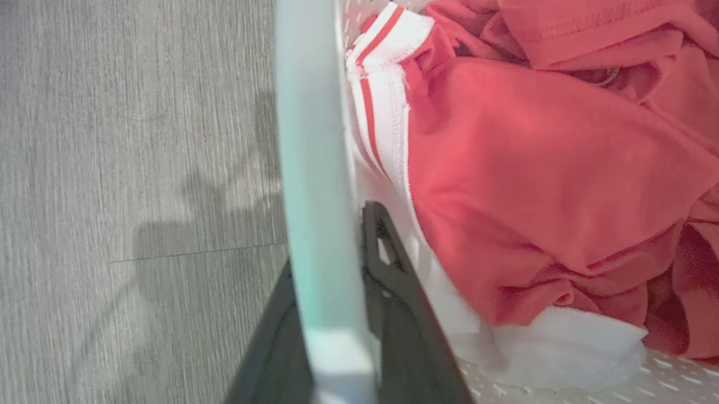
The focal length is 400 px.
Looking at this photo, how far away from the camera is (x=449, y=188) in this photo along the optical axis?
6.91 inches

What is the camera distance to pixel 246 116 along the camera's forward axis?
0.237m

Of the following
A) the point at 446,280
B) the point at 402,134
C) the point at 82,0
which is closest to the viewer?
the point at 402,134

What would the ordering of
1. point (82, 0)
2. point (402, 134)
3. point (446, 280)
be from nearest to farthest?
point (402, 134) < point (446, 280) < point (82, 0)

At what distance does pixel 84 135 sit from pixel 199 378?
0.514ft

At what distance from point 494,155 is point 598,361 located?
0.101m

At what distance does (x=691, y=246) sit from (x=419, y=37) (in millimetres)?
172

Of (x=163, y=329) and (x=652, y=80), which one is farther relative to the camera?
(x=163, y=329)

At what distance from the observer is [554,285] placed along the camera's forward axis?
0.183m

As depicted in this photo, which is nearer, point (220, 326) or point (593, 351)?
point (593, 351)

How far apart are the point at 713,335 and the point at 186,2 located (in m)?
0.327

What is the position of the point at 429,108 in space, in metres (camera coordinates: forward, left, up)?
(0.177, -0.031, 0.042)

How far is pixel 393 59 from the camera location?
0.172 m

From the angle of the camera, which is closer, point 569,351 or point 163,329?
point 569,351

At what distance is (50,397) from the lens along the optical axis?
0.233m

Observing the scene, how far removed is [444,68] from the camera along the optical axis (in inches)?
6.91

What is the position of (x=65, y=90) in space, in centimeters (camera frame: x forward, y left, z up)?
(22.4, 17.1, 6.5)

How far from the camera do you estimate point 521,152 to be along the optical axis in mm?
174

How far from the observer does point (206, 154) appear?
235 millimetres

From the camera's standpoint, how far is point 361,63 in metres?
0.167

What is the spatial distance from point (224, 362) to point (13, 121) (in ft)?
0.611

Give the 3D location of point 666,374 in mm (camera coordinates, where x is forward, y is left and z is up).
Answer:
(188, -142, -80)

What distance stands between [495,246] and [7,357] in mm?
275
